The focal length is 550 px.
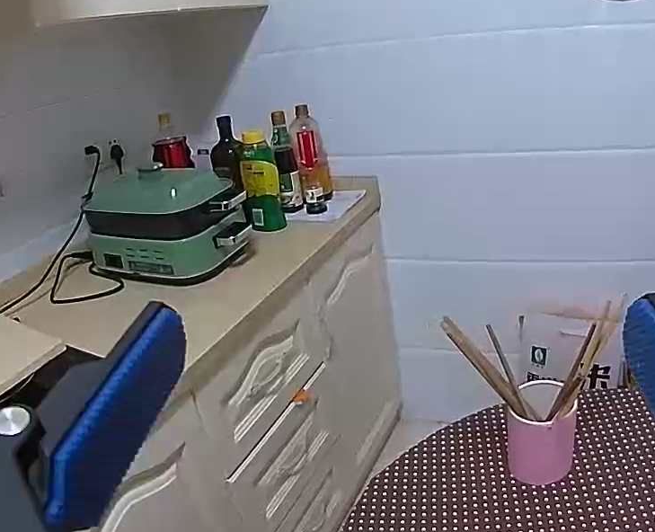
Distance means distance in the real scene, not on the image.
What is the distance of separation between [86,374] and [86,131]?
4.251 ft

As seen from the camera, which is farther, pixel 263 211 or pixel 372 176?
pixel 372 176

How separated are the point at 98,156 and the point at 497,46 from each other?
969mm

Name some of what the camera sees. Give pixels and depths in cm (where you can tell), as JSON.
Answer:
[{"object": "printed bag", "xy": [557, 342], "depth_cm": 122.3}, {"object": "counter", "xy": [184, 301]}, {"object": "pink cup", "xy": [541, 443], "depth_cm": 55.8}, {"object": "green electric cooker", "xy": [172, 234], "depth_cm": 101.4}]

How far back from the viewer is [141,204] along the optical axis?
1.029m

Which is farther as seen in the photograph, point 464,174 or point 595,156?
point 464,174

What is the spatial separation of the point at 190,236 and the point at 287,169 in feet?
1.321

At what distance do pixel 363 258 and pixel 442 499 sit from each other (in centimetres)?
82.9

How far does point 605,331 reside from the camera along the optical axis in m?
0.547

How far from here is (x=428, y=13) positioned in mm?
1171

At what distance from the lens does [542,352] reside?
49.34 inches

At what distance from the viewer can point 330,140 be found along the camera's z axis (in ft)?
4.677

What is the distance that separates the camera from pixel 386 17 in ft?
3.992

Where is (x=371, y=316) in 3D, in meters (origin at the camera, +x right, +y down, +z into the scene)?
(0.112, 0.133, 1.444)

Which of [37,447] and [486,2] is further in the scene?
[486,2]

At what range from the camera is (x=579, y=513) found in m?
0.531

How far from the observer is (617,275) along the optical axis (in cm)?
124.1

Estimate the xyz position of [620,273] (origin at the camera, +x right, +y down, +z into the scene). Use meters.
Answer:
(0.713, 0.044, 1.236)
